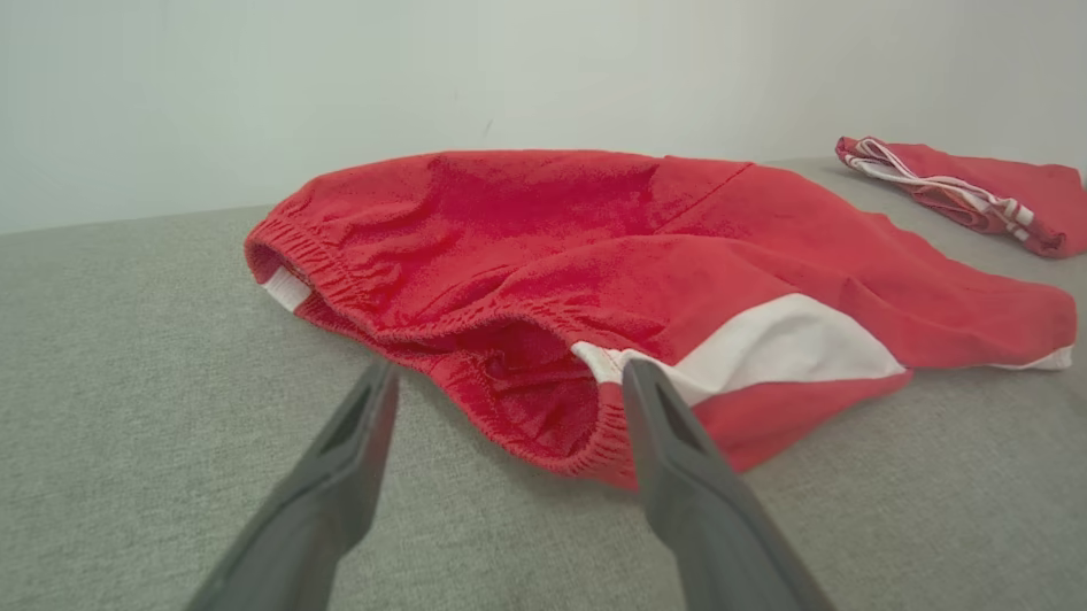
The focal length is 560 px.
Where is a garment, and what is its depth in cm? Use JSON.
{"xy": [642, 258], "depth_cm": 22.0}
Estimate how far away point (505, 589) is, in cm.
17.1
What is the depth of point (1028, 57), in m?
0.802
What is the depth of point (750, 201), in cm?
25.7
